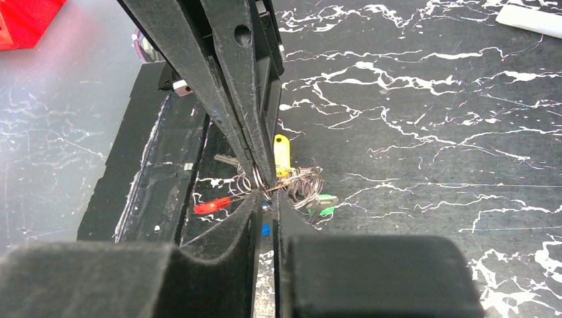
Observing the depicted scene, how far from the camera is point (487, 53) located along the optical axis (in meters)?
0.322

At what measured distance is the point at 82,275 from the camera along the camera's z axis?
0.102ft

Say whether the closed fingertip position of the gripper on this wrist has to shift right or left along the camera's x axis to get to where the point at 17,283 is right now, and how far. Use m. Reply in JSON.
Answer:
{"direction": "left", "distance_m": 0.020}

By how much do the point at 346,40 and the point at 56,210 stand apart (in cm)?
41.2

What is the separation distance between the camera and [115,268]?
0.032 meters

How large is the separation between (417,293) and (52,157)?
18.52 inches

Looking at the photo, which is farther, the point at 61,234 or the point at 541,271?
the point at 61,234

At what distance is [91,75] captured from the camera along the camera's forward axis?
443mm

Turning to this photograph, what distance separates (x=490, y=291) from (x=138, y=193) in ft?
1.140

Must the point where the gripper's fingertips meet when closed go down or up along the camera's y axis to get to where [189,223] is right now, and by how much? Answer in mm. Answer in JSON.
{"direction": "down", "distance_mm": 46}

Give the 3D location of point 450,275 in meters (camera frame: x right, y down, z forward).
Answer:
(0.019, 0.012, 0.031)

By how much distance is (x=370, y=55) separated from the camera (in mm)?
352

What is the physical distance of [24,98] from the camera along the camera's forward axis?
17.74 inches

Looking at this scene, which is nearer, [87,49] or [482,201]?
[482,201]

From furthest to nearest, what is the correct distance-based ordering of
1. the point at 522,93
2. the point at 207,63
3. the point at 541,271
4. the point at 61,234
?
1. the point at 61,234
2. the point at 522,93
3. the point at 541,271
4. the point at 207,63

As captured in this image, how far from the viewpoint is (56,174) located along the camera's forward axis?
1.183ft

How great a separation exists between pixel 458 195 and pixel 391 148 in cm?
7.4

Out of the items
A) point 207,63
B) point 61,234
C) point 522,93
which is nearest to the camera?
point 207,63

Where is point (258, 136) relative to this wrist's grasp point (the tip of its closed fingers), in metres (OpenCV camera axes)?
(-0.004, -0.031, 0.000)

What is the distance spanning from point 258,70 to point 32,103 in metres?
0.459

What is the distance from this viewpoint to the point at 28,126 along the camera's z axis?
41.7cm

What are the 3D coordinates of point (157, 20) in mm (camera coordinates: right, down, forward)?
(-55, -63, 127)

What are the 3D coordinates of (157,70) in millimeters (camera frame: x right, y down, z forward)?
(-180, -133, 415)

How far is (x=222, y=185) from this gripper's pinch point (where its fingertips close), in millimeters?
169

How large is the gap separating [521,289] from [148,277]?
28.5cm

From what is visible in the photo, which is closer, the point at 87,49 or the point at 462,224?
the point at 462,224

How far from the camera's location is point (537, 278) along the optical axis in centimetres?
21.8
